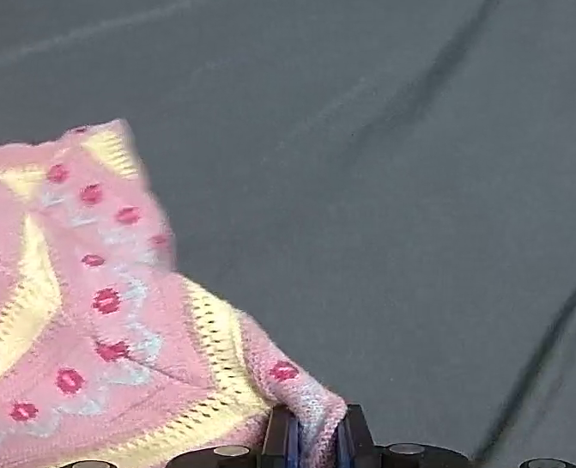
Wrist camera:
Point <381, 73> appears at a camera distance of 296 mm.
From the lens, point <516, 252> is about 255 mm away.
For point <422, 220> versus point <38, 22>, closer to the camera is point <422, 220>.
